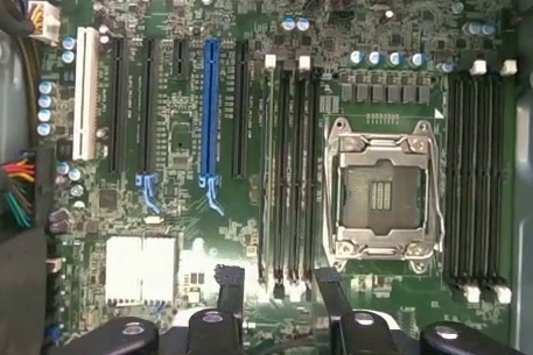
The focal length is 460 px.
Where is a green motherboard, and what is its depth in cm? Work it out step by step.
Position in the image: (182, 192)
Edges: (58, 159), (513, 152)
Size in the image = √((513 − 58)² + (159 − 152)²) = 455 px
Actual size ≈ 30.6 cm
Distance from the camera = focal length × actual size / size in the image = 460 × 30.6 / 455 = 30.9 cm
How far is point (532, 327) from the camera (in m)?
0.29
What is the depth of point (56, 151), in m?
0.30
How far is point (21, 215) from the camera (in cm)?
27.7
